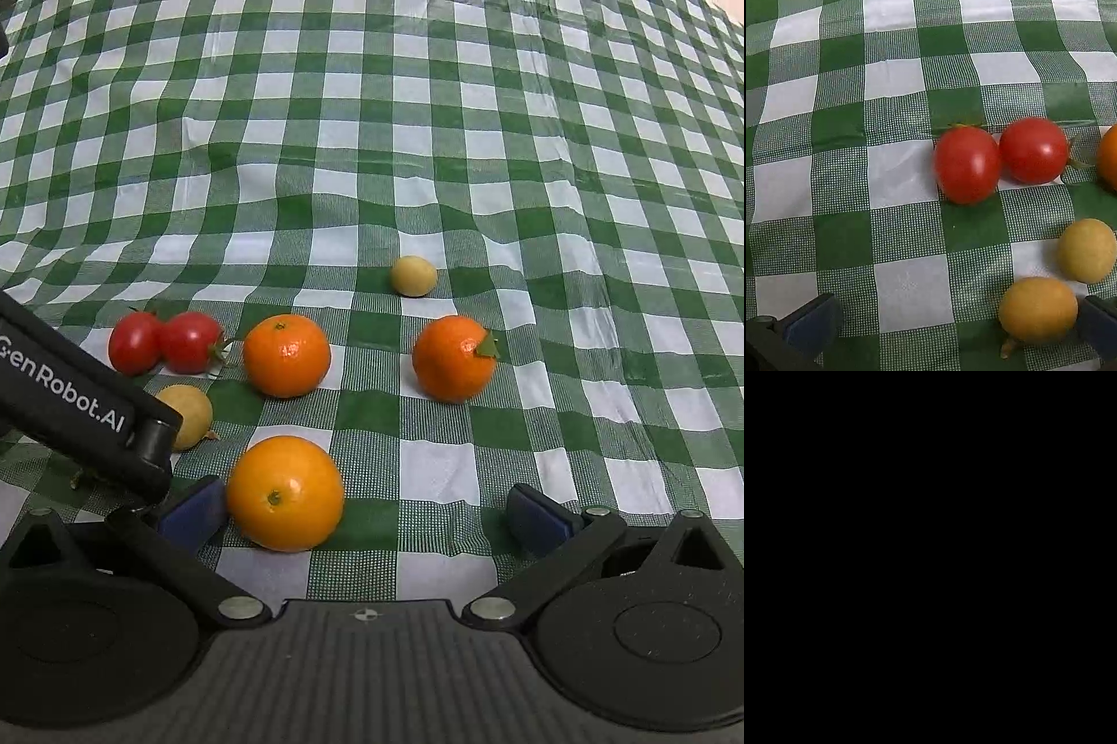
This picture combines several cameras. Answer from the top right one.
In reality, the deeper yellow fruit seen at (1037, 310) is 3.1 cm wide.
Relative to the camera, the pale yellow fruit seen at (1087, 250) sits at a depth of 14.0 cm.
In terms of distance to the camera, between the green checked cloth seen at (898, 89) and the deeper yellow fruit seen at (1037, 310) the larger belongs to the green checked cloth.
